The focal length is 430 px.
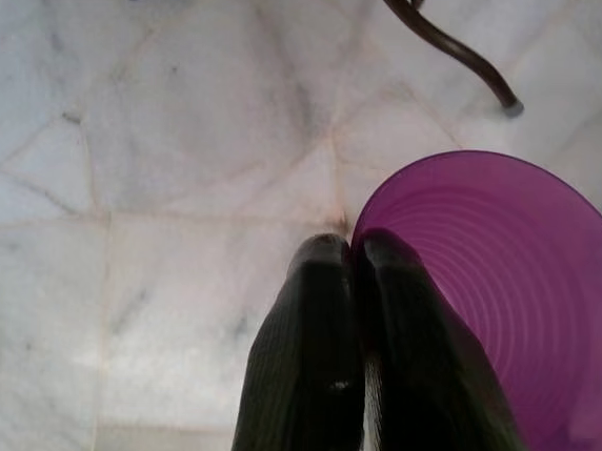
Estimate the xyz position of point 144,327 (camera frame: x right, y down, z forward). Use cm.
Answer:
(-23.6, 15.5, 66.1)

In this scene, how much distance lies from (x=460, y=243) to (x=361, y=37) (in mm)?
622

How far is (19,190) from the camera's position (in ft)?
2.28

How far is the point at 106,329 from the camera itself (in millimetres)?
665

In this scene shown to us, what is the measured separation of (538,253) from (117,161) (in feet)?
2.21

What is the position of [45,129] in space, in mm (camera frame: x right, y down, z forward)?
(-409, -154, 701)

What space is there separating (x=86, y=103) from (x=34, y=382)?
44.0cm

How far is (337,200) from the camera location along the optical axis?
0.66 metres

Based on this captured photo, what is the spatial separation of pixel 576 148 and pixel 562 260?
2.110 feet

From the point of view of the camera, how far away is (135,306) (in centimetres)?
66.5

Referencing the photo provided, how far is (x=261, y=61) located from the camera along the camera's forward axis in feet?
2.25

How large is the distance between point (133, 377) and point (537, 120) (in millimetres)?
737

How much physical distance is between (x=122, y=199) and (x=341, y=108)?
370 mm

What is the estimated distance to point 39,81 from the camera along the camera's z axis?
0.71m

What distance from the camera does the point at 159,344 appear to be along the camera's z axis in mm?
657

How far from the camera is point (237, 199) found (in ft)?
2.19

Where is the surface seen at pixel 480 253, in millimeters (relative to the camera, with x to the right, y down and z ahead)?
(58, 9, 137)

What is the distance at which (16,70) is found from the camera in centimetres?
72.0
